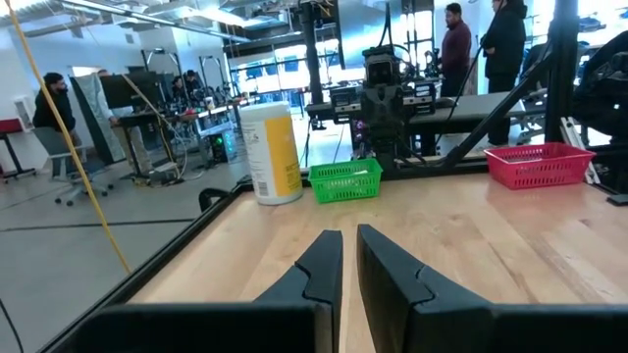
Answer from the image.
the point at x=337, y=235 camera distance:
0.10 m.
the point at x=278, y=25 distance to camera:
4.98 m.
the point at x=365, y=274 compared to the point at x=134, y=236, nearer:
The point at x=365, y=274.
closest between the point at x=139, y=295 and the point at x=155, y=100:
The point at x=139, y=295.
